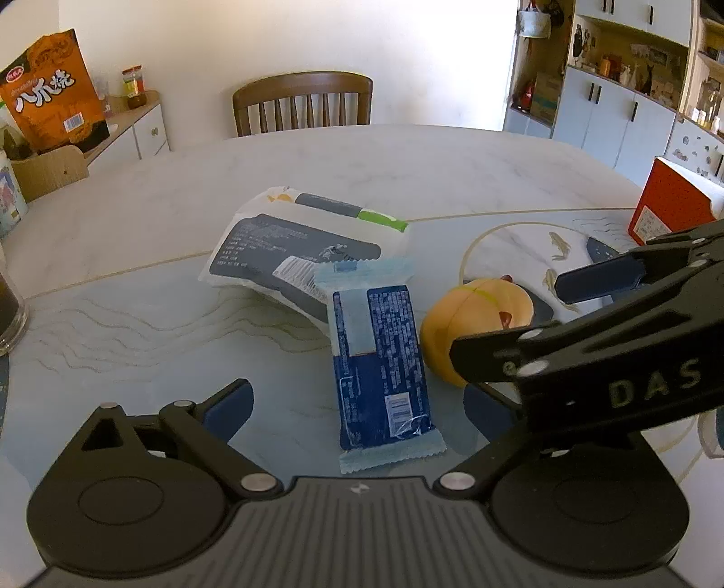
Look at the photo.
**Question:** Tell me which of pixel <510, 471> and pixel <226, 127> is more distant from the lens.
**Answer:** Pixel <226, 127>

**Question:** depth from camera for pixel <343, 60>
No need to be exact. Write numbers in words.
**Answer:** Eighty-eight centimetres

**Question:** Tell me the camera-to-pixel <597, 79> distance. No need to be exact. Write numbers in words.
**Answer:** One hundred forty-four centimetres

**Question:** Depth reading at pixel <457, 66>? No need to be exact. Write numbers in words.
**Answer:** Ninety-seven centimetres

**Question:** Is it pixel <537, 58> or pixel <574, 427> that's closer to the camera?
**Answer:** Pixel <574, 427>

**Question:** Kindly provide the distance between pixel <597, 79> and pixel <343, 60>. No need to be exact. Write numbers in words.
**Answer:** One hundred eighty-six centimetres

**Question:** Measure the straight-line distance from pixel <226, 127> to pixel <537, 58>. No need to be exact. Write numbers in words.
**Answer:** Two hundred sixty-one centimetres

